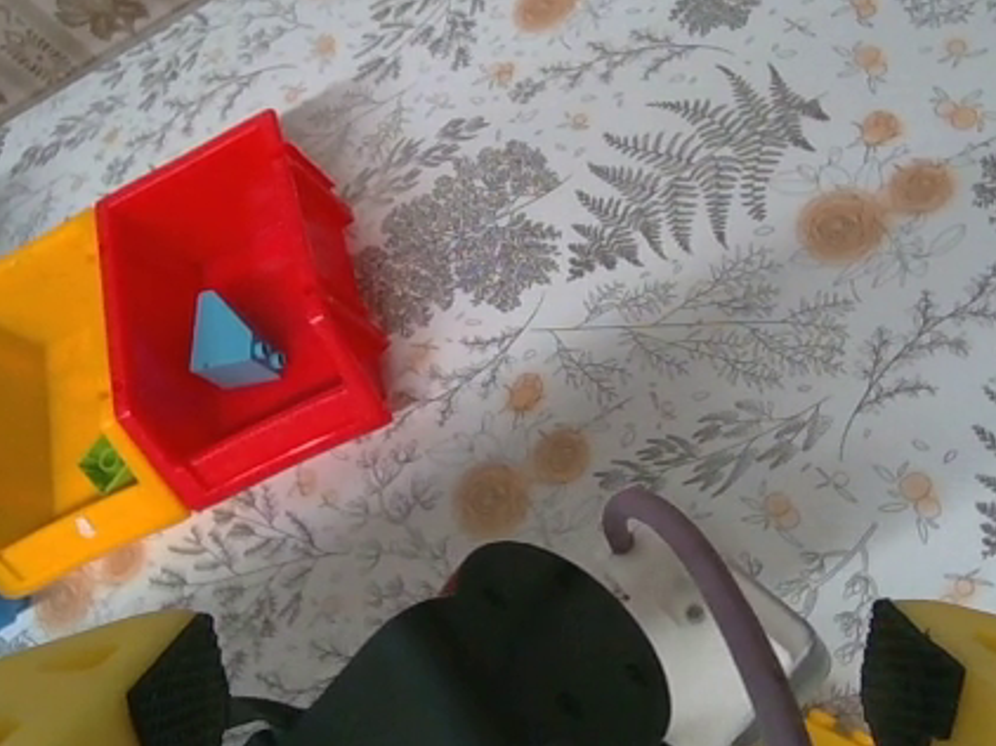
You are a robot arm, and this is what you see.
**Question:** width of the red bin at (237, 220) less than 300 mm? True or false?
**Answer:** true

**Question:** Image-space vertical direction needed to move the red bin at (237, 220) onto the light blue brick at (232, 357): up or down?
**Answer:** down

